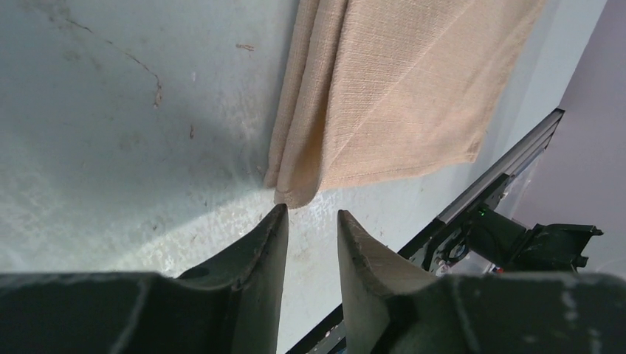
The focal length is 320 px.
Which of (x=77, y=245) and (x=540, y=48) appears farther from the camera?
(x=540, y=48)

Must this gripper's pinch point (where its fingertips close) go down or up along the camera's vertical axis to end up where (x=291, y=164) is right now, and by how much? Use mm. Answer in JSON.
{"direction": "up", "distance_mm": 24}

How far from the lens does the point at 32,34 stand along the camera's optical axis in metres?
0.079

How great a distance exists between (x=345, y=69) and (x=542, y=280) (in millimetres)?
118

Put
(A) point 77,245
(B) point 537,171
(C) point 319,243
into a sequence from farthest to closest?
(B) point 537,171
(C) point 319,243
(A) point 77,245

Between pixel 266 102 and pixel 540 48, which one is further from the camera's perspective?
pixel 540 48

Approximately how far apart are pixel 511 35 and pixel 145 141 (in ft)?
0.933

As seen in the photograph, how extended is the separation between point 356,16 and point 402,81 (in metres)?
0.071

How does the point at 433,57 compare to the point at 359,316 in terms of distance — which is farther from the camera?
the point at 433,57

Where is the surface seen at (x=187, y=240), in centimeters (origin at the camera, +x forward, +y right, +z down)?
(14.1, -5.6, 2.7)

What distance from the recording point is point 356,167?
0.642 feet

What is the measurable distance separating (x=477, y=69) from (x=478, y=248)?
0.268 metres

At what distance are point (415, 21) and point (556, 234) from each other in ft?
1.141

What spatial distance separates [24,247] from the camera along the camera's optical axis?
0.099 meters

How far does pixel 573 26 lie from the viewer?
1.246 ft

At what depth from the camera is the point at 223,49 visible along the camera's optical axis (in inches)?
4.41

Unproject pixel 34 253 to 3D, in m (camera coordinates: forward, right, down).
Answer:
(0.102, -0.091, 0.024)

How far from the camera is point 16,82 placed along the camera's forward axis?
0.265 feet

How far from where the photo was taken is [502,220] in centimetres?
41.5

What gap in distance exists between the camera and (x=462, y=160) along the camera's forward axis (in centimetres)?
30.9

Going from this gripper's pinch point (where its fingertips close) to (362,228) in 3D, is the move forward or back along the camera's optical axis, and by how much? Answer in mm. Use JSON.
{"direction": "back", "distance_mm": 36}

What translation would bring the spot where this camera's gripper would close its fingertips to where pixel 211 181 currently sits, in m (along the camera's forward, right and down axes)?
(-0.015, -0.042, -0.017)

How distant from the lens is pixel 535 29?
30.1cm

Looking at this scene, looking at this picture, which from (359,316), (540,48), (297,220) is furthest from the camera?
(540,48)

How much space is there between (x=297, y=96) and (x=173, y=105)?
0.052 m

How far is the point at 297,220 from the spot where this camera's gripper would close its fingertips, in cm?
4.1

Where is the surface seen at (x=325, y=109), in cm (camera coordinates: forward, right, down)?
(14.1, 0.5, -3.1)
